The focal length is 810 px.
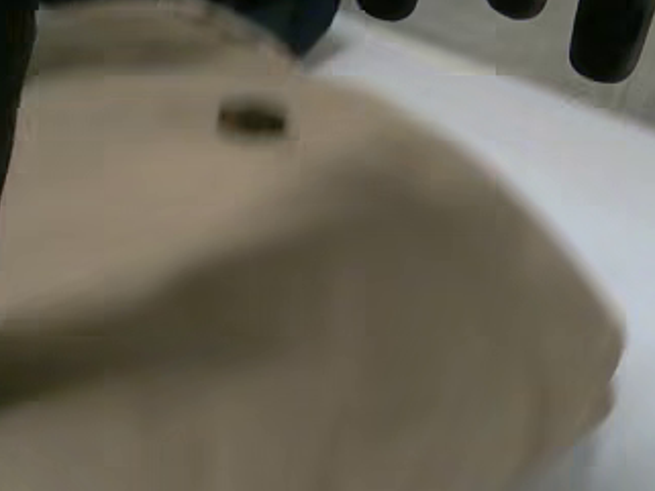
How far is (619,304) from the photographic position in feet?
1.122

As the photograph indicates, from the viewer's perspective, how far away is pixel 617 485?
243mm

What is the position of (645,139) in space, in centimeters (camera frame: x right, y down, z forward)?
(22.7, -7.5, 57.0)

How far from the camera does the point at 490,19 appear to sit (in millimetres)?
664

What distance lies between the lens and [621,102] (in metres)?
0.611

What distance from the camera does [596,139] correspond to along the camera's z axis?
1.801ft

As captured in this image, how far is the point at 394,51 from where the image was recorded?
0.666m

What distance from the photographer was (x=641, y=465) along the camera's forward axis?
0.827 feet

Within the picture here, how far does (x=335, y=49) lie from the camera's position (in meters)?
0.637

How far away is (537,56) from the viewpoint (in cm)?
64.6
